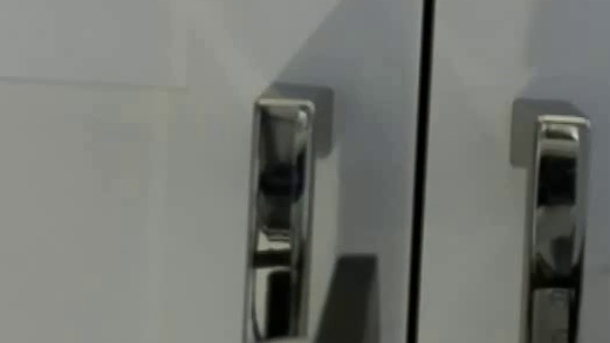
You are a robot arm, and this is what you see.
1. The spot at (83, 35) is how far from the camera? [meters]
I'd say 0.217 meters.
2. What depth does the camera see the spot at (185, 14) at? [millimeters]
Estimated at 214 millimeters.
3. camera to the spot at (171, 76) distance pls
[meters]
0.215 meters, roughly.
